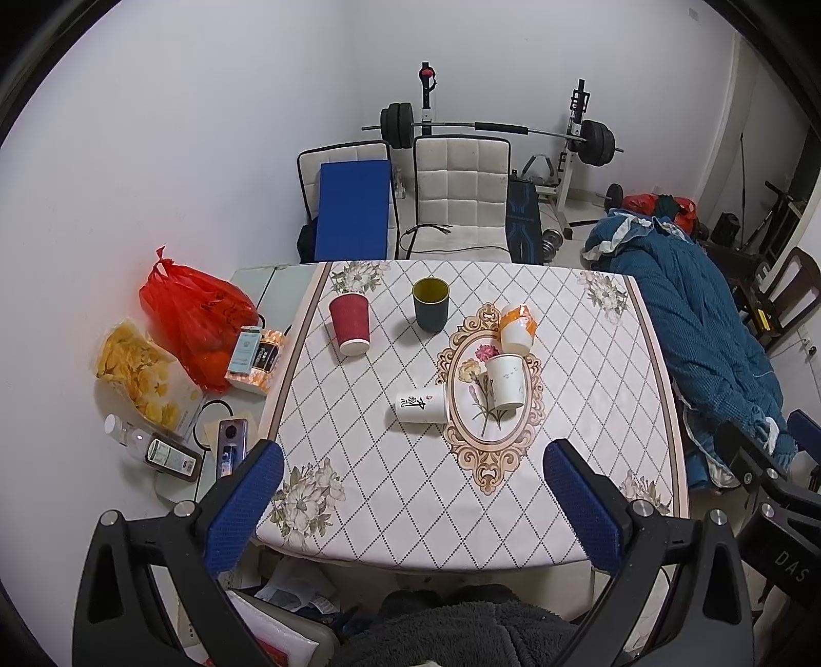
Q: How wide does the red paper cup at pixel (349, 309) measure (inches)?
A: I'd say 2.9 inches.
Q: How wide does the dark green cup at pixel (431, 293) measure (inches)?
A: I'd say 2.6 inches.
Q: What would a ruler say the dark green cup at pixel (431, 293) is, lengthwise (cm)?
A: Best guess, 11.5 centimetres.
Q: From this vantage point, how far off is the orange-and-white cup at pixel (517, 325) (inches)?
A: It's 22.9 inches away.
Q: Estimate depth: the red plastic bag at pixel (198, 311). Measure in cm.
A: Around 55.0 centimetres.
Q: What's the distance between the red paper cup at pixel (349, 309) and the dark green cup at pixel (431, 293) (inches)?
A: Roughly 6.7 inches in a straight line.
